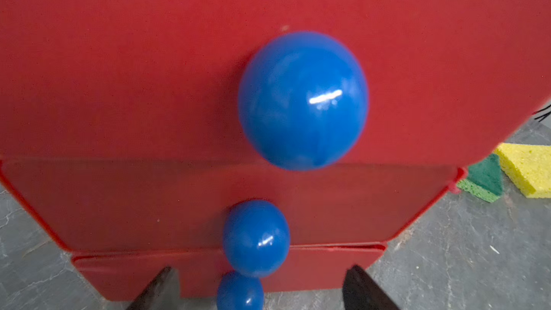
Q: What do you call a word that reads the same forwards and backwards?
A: A palindrome
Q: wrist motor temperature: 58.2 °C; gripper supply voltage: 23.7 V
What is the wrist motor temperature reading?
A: 58.2 °C
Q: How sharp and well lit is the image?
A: It is evenly lit but a little soft, with bright glints on the shiny surfaces.
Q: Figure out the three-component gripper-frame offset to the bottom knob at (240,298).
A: left 1 centimetre, down 6 centimetres, forward 3 centimetres
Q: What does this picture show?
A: A close view from above of stacked red drawer fronts with round blue knobs, standing on a grey surface with a yellow and green sponge off to the right.
